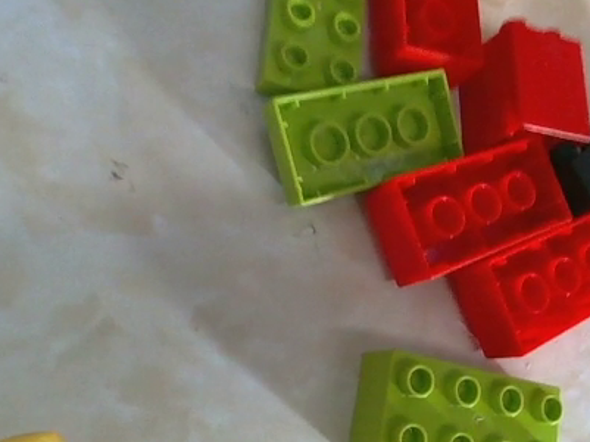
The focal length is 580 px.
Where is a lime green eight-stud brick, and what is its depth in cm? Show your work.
Location: (459, 416)
Endpoints: (356, 402), (558, 433)
Apparent span = sqrt((558 - 356)**2 + (433 - 402)**2) = 204 px
Physical span ~ 6.5 cm
Depth = focal length * physical span / apparent span = 580 * 6.5 / 204 = 18.5 cm
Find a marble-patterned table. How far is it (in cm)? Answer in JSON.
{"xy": [64, 192], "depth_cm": 15.4}
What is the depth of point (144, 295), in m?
0.157
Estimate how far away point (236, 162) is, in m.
0.176
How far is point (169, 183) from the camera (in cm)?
16.6
